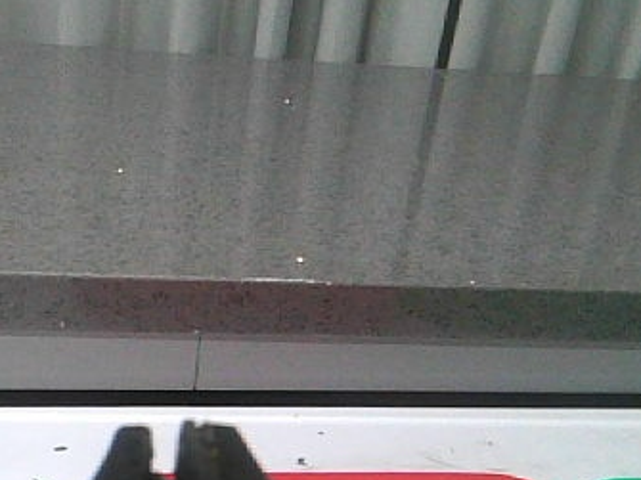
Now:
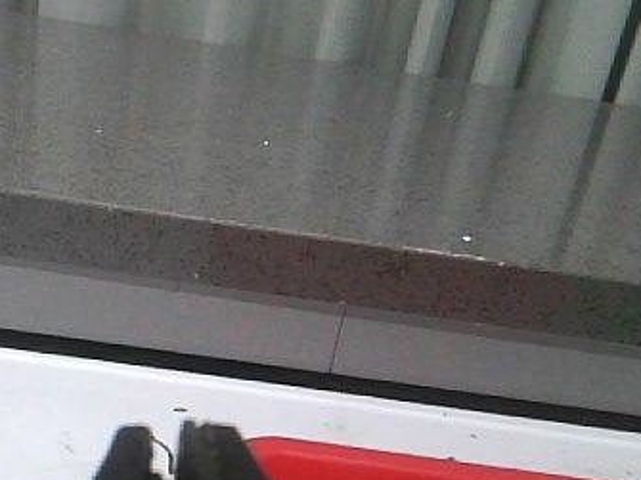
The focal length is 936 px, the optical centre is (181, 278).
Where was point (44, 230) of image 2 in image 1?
out of view
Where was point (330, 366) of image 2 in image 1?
[194, 383]
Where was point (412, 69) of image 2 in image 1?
[260, 54]
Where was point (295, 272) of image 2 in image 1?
[151, 311]
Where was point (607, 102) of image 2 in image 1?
[440, 69]
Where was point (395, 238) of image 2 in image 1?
[236, 269]
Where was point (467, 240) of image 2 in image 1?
[301, 261]
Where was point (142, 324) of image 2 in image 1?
[18, 370]
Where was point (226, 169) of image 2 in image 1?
[83, 209]
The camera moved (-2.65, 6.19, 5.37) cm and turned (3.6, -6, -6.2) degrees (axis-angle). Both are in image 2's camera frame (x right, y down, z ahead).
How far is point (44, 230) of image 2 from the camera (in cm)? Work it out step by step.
Same point in image 1: out of view, so can't triangulate
Estimated depth ≈ 52.4 cm
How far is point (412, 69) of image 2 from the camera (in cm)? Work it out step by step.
Same point in image 1: (260, 54)
Lens distortion: small
Without the rotation = (260, 54) rotated by (-3.6, 6, 6.2) degrees = (379, 127)
Parallax in y = 127 − 69 = 58 px
Pixels from centre = 127 − 278 = -151 px
Depth = (focal length × move down − pixels from centre × move ahead) / parallax = (936 × 6.19 − (-151) × 5.37) / 58 = (5793.84 − (-810.87)) / 58 = 6604.71 / 58 = 113.9 cm
